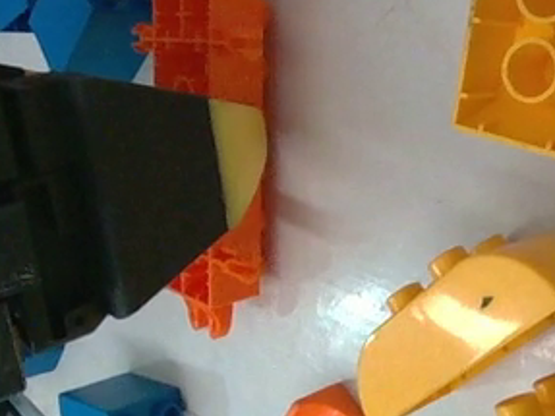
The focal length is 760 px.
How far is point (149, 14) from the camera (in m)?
0.268
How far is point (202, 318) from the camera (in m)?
0.249
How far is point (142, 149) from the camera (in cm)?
18.2
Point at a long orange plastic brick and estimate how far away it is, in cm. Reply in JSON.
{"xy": [204, 39], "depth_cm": 23.0}
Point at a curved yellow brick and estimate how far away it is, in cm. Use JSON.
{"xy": [499, 293], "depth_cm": 15.1}
